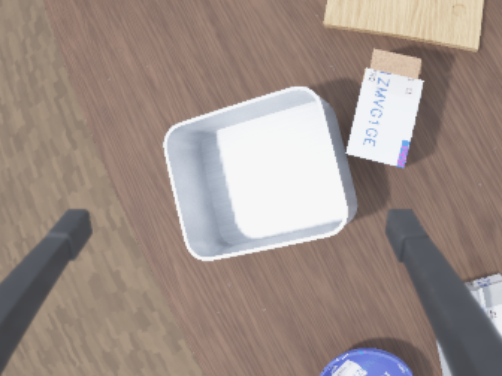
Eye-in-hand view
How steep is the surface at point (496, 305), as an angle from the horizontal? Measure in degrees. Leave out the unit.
0
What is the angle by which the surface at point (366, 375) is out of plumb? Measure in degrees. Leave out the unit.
90
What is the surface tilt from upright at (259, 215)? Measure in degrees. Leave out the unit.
90
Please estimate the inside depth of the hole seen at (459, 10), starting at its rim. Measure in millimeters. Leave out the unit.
4
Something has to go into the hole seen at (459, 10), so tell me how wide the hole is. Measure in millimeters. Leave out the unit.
16
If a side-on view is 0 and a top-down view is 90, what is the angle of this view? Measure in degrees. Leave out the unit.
70
